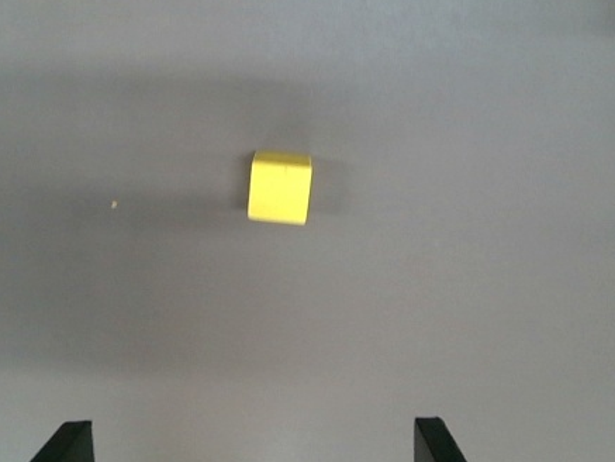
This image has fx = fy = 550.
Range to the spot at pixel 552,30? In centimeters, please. approx. 45.6 cm
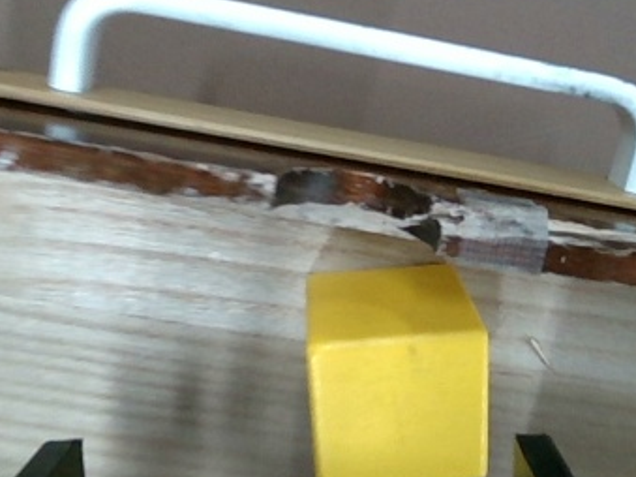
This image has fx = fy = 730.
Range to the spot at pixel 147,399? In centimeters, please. approx. 25.8 cm
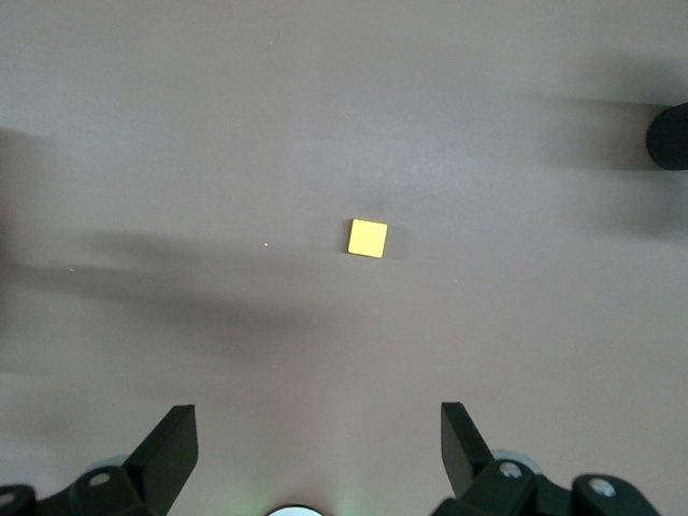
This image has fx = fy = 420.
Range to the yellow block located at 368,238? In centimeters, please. approx. 60.3 cm
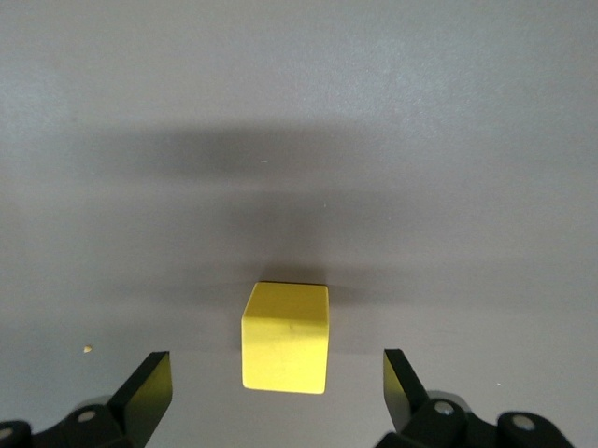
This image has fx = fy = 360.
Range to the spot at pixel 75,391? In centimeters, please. approx. 28.3 cm
